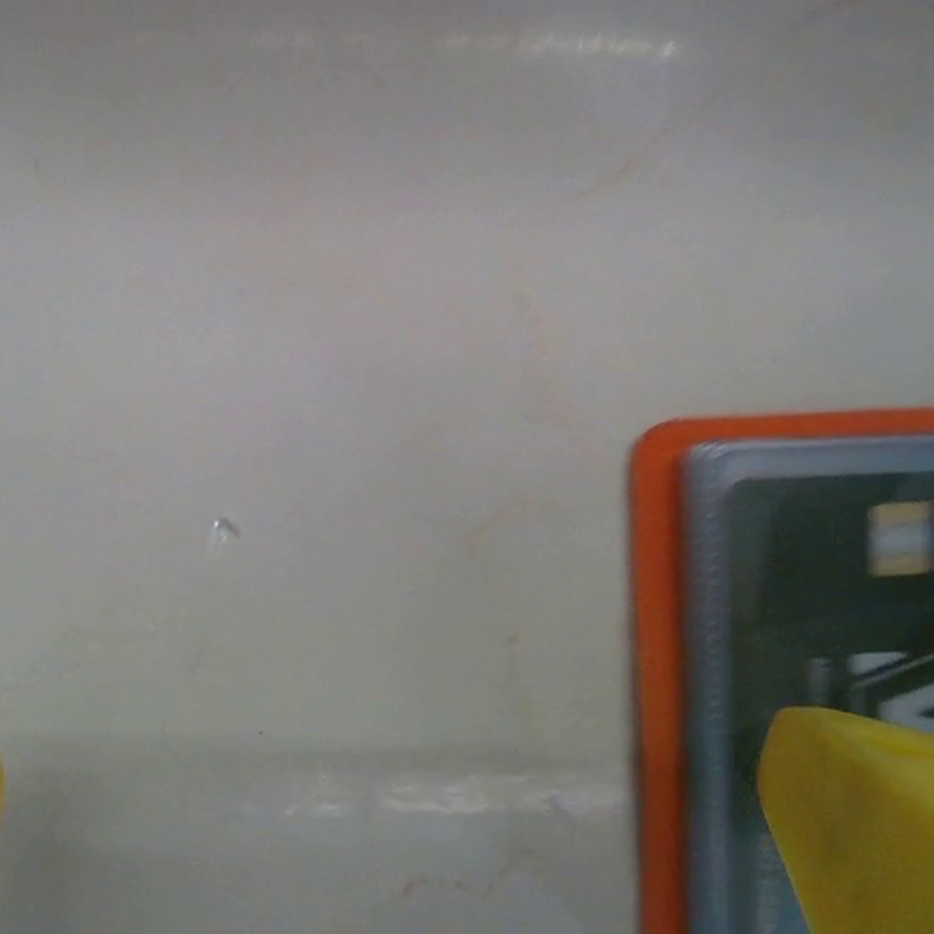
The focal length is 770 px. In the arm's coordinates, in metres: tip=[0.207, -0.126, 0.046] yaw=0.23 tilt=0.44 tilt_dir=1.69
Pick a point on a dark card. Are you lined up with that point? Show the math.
Dark card: at (861, 584)
Where the gripper would land: (366, 673)
Gap right in the picture ≈ 0.076 m
Gap up in the picture ≈ 0.015 m
Picture right, in the arm's axes = (cos(yaw), sin(yaw)) = (cos(0.23), sin(0.23)) = (0.974, 0.228)
Picture up, in the arm's axes = (-sin(yaw), cos(yaw)) = (-0.228, 0.974)
Move = gap right · picture right + gap up · picture up = 0.076 · (0.974, 0.228) + 0.015 · (-0.228, 0.974) = (0.071, 0.032) m
Goal = tip + move = (0.207, -0.126) + (0.071, 0.032) = (0.278, -0.094) m
Distance to move = √(0.071² + 0.032²) = 0.078 m
Lined up (within 0.02 m)? 0.078 ≥ 0.02, so no
